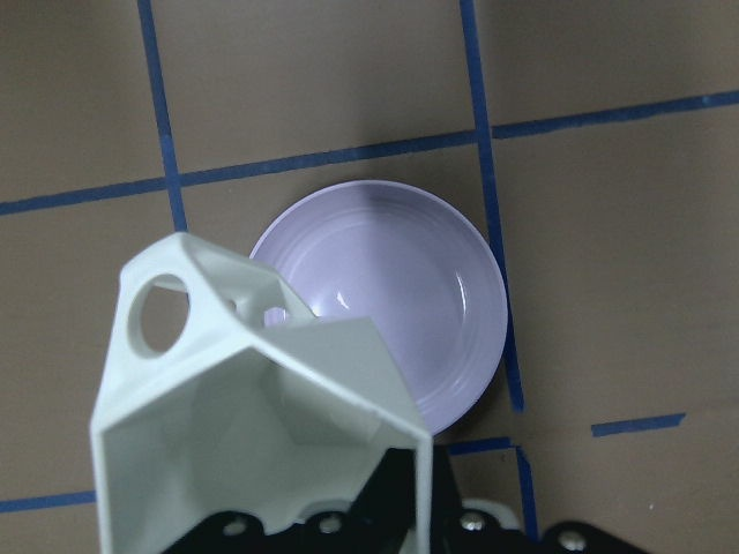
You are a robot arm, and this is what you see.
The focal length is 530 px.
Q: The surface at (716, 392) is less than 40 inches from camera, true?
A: Yes.
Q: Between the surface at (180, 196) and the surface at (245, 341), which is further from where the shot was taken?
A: The surface at (180, 196) is farther.
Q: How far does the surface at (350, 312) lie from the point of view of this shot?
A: Looks like 16.4 inches.
